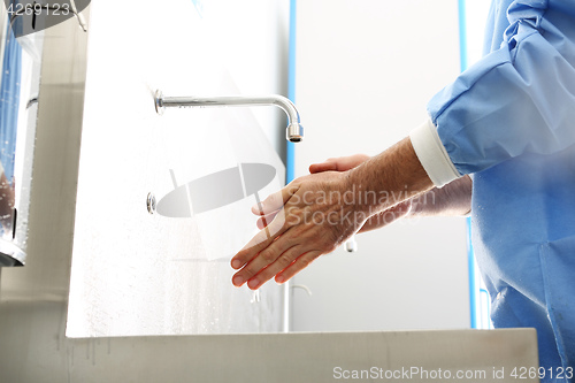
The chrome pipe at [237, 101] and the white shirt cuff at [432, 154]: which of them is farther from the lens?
chrome pipe
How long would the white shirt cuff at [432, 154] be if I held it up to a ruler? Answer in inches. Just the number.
3.0
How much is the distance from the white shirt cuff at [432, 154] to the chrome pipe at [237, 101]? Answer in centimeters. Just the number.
34.8
